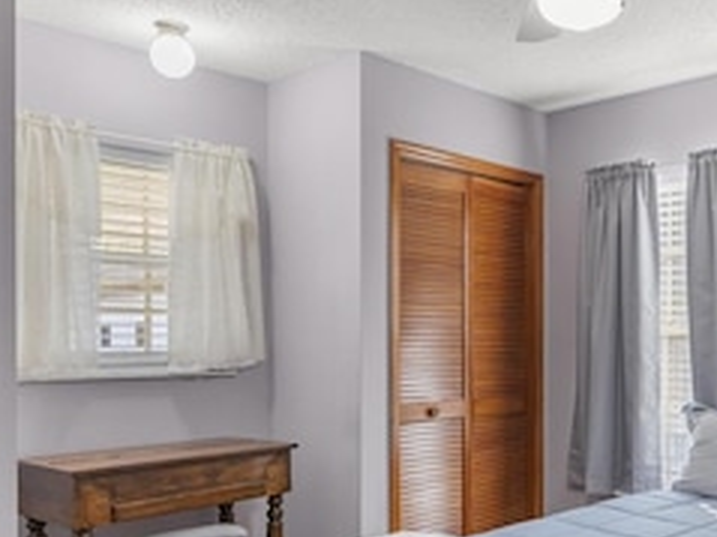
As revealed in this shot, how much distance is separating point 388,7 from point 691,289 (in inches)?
72.4

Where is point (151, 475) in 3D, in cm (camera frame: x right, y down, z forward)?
(-75, 81, 350)

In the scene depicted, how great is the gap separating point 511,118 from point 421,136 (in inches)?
27.0

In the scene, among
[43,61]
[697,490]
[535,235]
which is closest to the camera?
[697,490]

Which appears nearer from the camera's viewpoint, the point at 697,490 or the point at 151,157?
the point at 697,490

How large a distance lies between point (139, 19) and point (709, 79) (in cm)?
253

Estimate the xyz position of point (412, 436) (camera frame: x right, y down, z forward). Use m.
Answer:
(0.28, 0.83, 4.15)

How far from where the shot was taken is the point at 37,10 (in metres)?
3.87

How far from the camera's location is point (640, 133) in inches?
168

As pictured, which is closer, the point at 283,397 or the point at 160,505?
the point at 160,505

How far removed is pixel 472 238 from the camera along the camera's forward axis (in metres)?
4.48

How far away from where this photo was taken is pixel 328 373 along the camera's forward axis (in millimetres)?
4104

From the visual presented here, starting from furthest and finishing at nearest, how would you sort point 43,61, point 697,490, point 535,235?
point 535,235, point 43,61, point 697,490

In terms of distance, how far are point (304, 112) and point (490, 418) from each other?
1.82m

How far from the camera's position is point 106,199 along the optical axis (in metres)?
4.10

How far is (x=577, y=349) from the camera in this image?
4.46 meters

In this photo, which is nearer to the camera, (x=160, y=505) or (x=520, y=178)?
(x=160, y=505)

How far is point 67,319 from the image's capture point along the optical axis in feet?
12.8

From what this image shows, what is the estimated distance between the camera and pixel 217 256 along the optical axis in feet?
14.1

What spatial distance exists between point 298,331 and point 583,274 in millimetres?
1489

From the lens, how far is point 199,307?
424 centimetres

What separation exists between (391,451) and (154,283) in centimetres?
131

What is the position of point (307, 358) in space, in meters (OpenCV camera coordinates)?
(-0.21, 0.44, 4.24)
